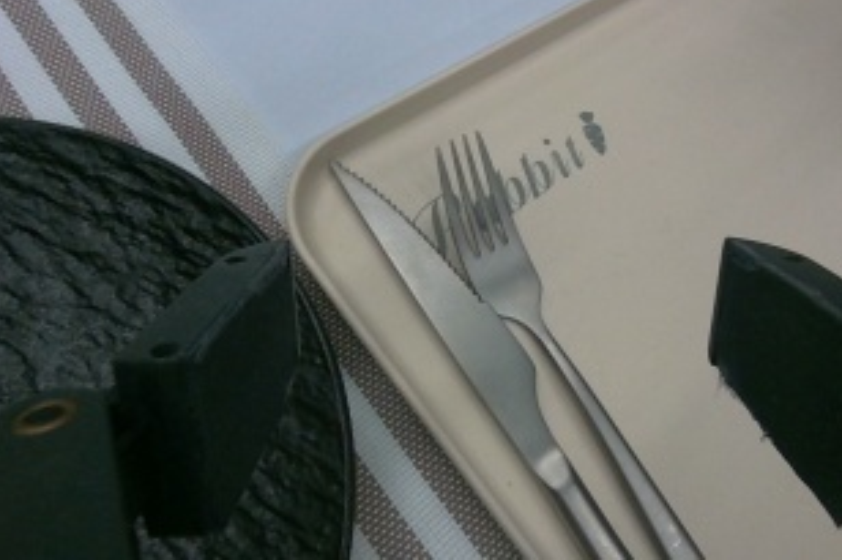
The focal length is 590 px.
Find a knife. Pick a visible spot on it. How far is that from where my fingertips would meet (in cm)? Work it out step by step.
Where the fingertips would meet: pixel (513, 266), depth: about 11.2 cm
Knife: pixel (493, 361), depth: about 19.1 cm
Forward = object depth - fingertip depth = 19.1 - 11.2 = 7.9 cm
Right of the fingertips: about 0.1 cm
Down from the fingertips: about 3.6 cm
Straight-line distance = sqrt(forward^2 + right^2 + down^2) = sqrt(7.9^2 + 0.1^2 + 3.6^2) = 8.7 cm
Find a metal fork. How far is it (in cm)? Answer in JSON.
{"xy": [490, 244], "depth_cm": 21.0}
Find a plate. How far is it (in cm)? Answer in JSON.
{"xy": [50, 230], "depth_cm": 16.9}
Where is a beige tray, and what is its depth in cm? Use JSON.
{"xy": [799, 72], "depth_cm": 28.1}
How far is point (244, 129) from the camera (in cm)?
21.2
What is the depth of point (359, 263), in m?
0.197
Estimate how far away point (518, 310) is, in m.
0.202
